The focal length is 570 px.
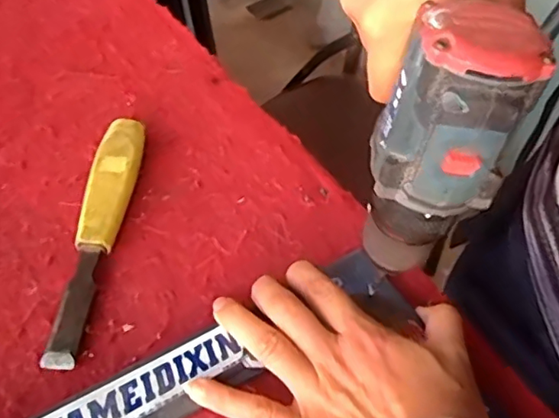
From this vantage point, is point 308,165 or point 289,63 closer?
point 308,165

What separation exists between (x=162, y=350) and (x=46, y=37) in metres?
0.34

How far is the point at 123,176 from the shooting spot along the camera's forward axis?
0.40 m

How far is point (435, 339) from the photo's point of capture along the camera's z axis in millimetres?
335

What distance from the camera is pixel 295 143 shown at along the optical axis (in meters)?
0.47

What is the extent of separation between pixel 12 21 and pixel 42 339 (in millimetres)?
336

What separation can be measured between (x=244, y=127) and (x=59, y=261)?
18.4 cm

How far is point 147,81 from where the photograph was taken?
0.50 meters

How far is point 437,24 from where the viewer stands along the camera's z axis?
0.736ft

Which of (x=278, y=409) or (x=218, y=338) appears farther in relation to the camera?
(x=218, y=338)

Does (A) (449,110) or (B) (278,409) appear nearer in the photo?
(A) (449,110)

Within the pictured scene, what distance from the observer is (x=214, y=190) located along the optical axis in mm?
426

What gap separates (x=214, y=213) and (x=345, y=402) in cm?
16.9

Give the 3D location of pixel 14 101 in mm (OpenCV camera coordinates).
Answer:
(-217, -88, 467)

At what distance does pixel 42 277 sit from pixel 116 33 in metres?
0.27

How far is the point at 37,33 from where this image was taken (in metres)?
0.53

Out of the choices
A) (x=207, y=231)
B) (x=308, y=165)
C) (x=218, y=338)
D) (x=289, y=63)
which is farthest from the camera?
(x=289, y=63)

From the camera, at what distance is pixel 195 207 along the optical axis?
0.41 metres

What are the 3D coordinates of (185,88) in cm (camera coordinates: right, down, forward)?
(-8.1, -10.5, 49.8)

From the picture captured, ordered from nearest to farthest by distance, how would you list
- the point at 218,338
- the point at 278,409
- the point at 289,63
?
1. the point at 278,409
2. the point at 218,338
3. the point at 289,63

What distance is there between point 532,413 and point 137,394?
0.25 metres

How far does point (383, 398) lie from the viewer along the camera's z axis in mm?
294

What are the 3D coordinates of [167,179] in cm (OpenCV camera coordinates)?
(-8.3, -2.2, 42.6)
